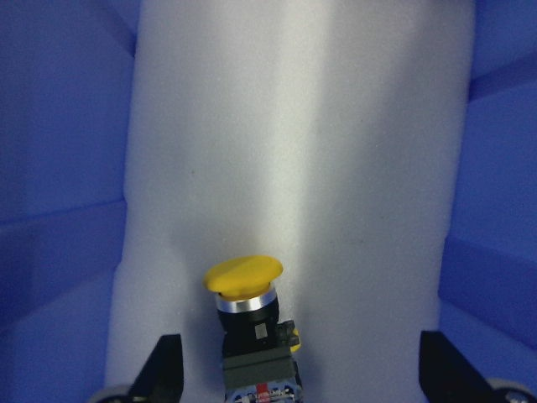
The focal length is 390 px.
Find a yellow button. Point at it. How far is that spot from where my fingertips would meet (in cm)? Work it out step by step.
Where the fingertips would meet: pixel (298, 342), depth: about 16.0 cm
Yellow button: pixel (243, 277), depth: about 17.7 cm
Forward = object depth - fingertip depth = 17.7 - 16.0 = 1.7 cm
Right of the fingertips: about -2.4 cm
Down from the fingertips: about -2.3 cm
Total distance = sqrt(forward^2 + right^2 + down^2) = sqrt(1.7^2 + (-2.4)^2 + (-2.3)^2) = 3.7 cm
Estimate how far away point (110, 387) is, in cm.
19.5
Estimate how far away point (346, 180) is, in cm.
20.7
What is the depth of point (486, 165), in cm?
18.6
